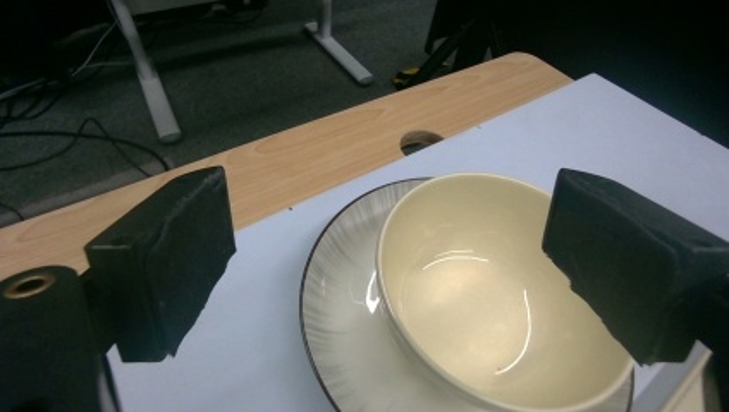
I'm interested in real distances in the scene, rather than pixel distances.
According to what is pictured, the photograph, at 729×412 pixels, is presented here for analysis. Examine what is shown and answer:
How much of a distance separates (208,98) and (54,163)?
0.533m

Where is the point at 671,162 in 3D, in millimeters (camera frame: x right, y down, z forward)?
(286, -41, 345)

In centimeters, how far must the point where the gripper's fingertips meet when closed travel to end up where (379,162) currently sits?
23.7

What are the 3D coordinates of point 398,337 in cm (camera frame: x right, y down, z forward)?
(1.5, 5.9, 16.8)

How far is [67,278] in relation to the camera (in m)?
0.061

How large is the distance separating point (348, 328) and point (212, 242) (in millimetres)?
144

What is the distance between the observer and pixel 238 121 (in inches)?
52.88

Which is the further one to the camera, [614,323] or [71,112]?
[71,112]

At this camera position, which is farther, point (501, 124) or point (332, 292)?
point (501, 124)

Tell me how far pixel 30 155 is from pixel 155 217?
152.2 cm

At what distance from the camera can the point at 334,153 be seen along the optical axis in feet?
1.132

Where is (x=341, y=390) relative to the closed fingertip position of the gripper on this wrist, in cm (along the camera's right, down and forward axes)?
(-1.6, 9.3, 7.1)

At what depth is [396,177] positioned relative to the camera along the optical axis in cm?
30.4

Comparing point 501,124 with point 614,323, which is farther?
point 501,124

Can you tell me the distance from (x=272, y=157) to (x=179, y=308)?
0.903 feet

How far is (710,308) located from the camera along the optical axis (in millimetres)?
61

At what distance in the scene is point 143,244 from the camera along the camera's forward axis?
62 mm

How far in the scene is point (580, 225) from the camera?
8.4 cm

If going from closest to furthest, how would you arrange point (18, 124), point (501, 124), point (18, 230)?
point (18, 230) < point (501, 124) < point (18, 124)

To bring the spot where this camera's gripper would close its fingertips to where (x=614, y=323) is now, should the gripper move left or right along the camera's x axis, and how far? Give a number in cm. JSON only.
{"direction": "right", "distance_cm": 4.7}

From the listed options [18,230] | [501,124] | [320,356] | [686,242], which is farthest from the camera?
[501,124]

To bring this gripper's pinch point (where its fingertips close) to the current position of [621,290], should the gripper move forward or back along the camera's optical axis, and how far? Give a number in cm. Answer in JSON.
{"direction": "back", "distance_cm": 3.4}

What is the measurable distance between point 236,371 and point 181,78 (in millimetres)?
1551

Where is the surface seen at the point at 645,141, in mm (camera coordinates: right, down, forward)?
(275, -63, 362)

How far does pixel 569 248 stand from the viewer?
0.088 metres

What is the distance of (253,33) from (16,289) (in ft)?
6.337

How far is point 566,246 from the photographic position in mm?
90
